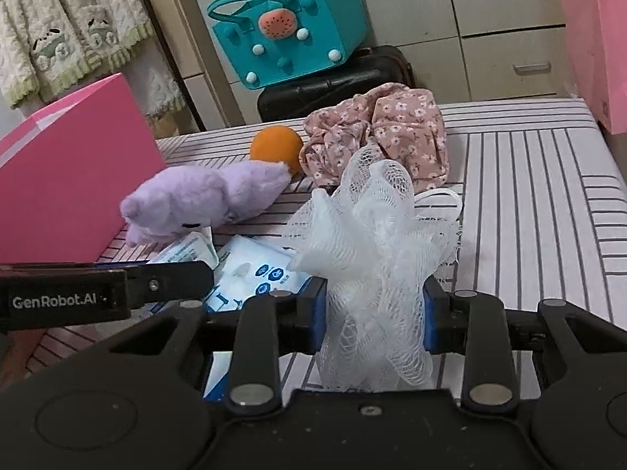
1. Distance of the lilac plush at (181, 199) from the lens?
0.201 m
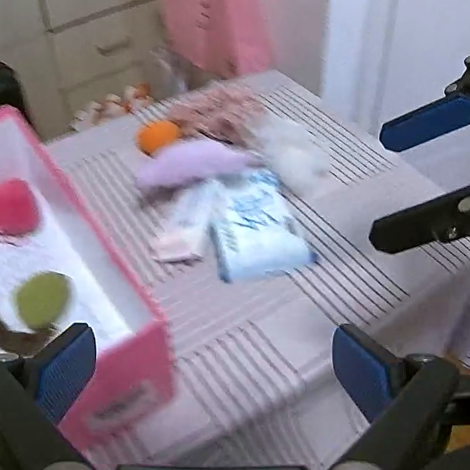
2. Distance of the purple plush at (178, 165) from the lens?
0.443 m
